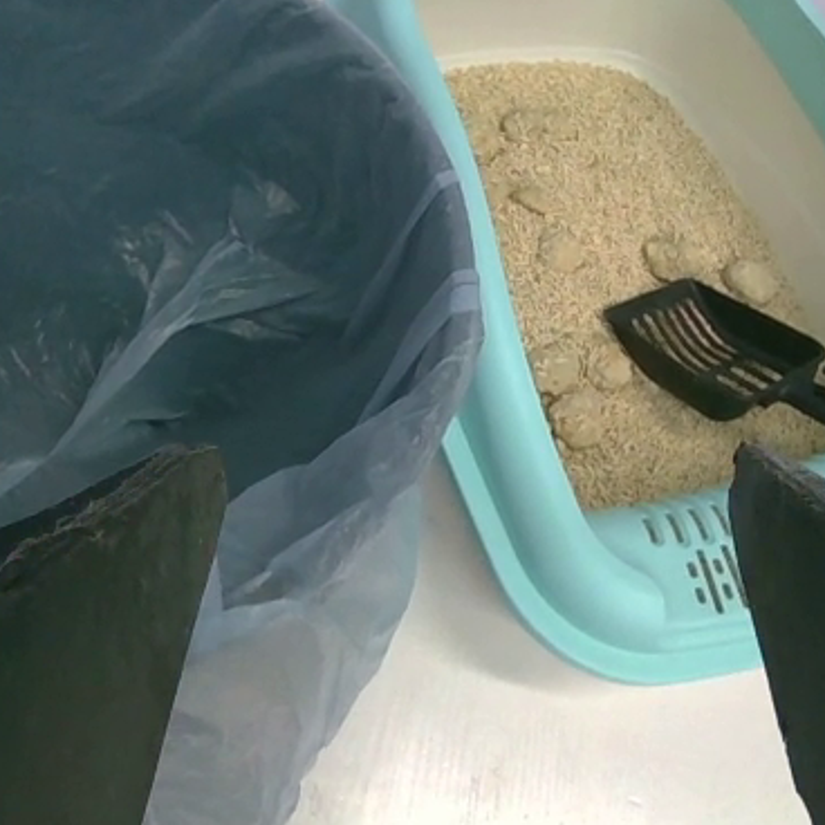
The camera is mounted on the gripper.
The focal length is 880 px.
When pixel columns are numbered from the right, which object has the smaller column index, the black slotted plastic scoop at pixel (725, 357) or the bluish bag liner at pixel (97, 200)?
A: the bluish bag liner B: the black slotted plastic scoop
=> B
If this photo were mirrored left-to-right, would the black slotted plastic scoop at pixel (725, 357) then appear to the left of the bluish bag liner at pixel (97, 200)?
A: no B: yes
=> B
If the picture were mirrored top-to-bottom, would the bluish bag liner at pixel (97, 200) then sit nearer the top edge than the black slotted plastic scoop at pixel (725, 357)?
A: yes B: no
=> B
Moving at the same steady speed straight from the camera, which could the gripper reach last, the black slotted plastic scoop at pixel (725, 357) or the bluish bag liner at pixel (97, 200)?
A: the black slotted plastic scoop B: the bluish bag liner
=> A
